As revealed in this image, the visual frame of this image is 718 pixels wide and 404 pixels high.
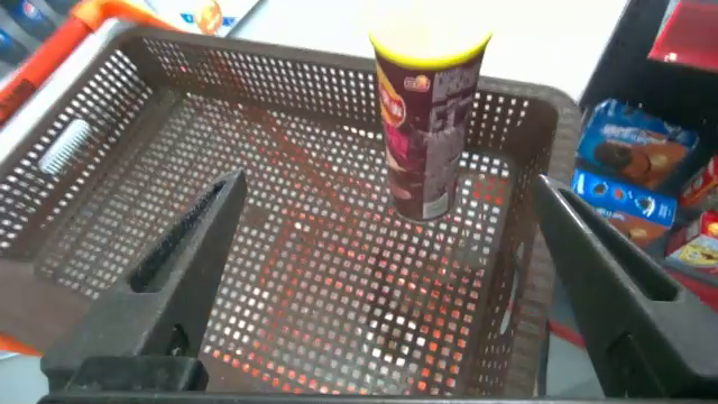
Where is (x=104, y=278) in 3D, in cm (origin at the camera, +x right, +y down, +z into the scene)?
(-27.3, 7.7, 39.0)

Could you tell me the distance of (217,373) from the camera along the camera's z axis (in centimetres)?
32.3

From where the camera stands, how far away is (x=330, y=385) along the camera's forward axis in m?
0.307

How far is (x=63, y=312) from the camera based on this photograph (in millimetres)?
345

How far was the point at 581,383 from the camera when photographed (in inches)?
32.65

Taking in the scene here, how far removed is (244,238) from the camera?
38.8 cm

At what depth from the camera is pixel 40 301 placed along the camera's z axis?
0.355 metres

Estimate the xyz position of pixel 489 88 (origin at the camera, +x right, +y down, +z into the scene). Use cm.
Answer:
(11.8, -10.7, 32.9)

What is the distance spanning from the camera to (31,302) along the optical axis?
35.0 centimetres

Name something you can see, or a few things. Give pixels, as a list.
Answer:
- can (426, 124)

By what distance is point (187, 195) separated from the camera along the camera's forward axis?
0.421 metres
